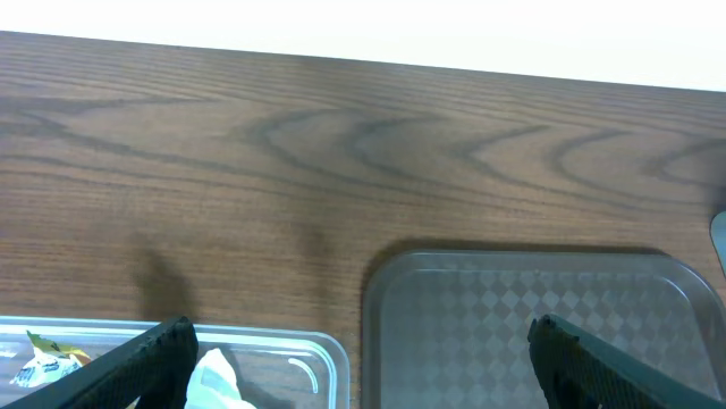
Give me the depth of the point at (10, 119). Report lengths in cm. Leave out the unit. 32.9
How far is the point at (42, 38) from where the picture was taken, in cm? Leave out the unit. 36.6
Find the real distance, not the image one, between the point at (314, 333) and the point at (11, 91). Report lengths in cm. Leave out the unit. 35.9
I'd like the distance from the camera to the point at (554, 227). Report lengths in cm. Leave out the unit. 33.4
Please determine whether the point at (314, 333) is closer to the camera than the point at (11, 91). Yes.
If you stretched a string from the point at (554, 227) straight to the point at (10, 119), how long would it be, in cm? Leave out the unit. 50.1
